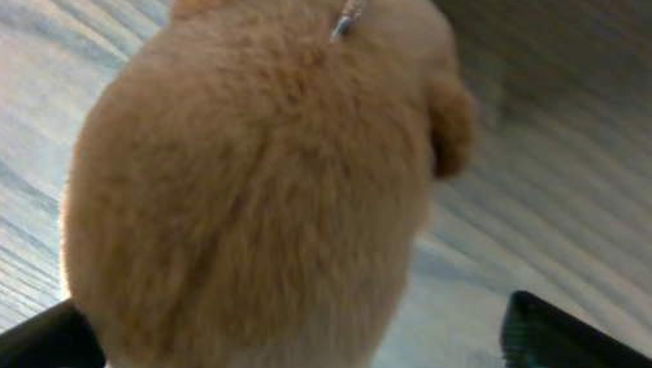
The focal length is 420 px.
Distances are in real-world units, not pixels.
The spot at (308, 230) and the spot at (256, 181) sit about 0.5 in from each other.
From the lens, the spot at (308, 230) is about 2.8 in away.
The distance from the camera to the spot at (343, 177) comes out to 2.9 in.
The spot at (288, 301) and the spot at (352, 105) are 1.4 in apart.
The camera sees the spot at (288, 301) at a depth of 2.8 in.
The camera is separated from the spot at (247, 230) by 2.7 in.
